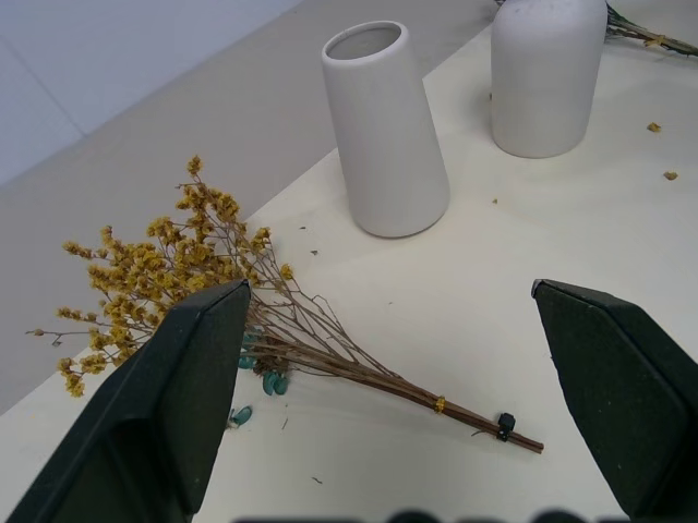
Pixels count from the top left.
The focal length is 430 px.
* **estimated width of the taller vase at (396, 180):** 66 millimeters
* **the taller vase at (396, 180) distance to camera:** 300 millimeters
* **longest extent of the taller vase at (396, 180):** 148 millimeters
